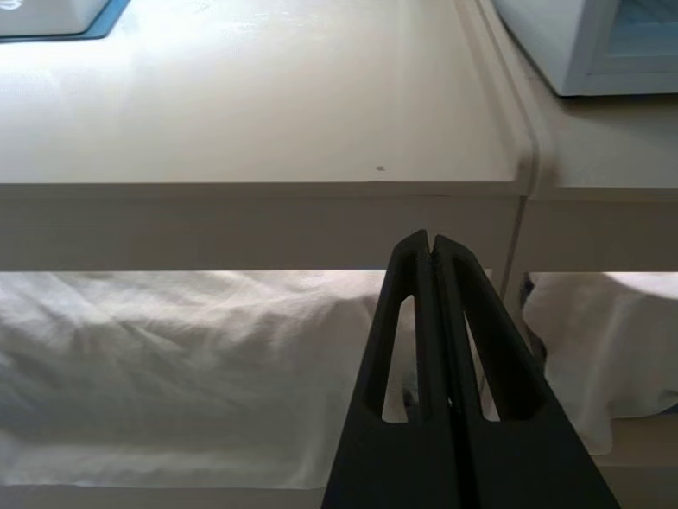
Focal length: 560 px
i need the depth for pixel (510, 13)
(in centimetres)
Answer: around 64.1 centimetres
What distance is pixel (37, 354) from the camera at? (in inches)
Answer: around 31.4 inches
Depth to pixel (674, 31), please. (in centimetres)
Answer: around 52.1 centimetres
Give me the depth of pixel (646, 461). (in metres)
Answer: around 0.765 metres
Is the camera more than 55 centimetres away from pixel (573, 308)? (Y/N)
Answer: Y
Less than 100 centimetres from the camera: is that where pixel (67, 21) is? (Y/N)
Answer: Y
